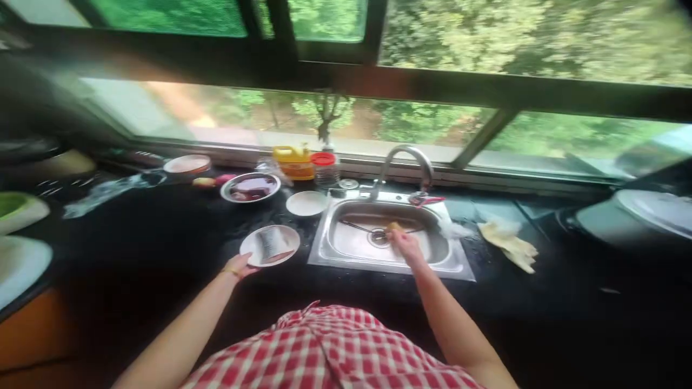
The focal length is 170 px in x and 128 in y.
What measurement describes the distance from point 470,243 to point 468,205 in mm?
228

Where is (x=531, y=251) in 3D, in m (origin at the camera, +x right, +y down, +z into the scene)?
(0.640, 0.270, 0.588)

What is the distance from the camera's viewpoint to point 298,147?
668mm

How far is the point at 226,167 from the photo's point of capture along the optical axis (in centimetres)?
84.6

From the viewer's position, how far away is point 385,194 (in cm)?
74.1

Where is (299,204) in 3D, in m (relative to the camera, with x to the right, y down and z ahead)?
(-0.178, 0.062, 0.659)

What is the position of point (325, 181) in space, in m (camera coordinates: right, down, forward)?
(-0.092, -0.069, 0.771)

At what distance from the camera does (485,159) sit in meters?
0.732

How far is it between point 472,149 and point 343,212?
0.612m

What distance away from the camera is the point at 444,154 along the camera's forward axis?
0.787m

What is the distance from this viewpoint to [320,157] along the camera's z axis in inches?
25.85

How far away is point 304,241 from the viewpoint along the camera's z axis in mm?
589

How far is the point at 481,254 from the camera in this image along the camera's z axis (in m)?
0.607

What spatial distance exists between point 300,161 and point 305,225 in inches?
12.54

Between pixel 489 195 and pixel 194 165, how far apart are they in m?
1.340

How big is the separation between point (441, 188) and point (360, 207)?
0.425 m

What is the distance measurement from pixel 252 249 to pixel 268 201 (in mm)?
275

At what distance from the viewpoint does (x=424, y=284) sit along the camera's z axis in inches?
13.72
